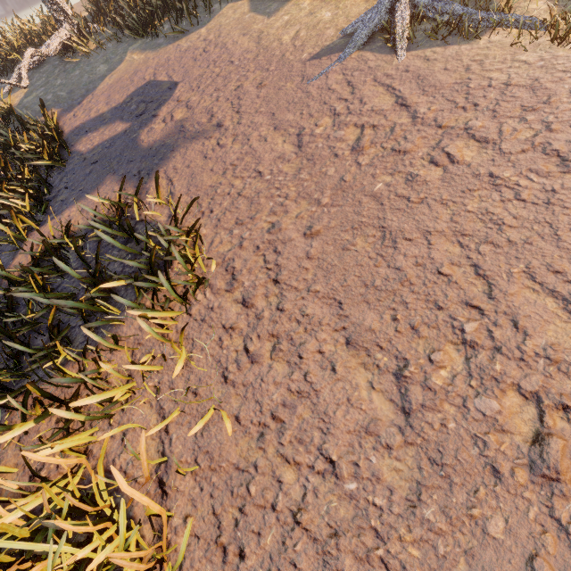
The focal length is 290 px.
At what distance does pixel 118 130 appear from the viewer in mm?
8398

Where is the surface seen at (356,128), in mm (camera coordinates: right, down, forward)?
(1367, -3036, 5504)

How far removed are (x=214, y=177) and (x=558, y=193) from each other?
18.6 ft

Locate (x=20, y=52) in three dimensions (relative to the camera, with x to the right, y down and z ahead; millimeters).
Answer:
(-13609, -12002, 14688)

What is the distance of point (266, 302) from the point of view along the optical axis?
4.21m

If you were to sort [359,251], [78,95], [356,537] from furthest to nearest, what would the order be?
[78,95], [359,251], [356,537]

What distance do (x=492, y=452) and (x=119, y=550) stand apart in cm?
375

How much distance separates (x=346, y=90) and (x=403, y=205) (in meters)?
3.48

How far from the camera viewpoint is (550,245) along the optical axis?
3.49m

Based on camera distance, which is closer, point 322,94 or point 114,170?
point 322,94

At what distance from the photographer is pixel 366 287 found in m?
3.90

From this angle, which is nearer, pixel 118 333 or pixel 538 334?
pixel 538 334

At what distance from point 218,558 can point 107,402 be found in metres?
2.49

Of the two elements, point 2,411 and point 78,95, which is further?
point 78,95

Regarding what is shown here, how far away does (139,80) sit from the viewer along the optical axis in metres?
9.61

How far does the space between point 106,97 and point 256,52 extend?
5.55 meters

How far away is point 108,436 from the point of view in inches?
125

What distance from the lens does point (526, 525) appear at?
2.45m

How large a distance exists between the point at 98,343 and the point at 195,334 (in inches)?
59.8

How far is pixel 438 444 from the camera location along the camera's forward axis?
287 cm

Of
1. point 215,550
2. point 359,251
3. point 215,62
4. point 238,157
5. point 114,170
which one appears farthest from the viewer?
point 215,62

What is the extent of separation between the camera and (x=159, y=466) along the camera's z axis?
3484mm

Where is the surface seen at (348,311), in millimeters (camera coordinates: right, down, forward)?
(837, 350, 3799)
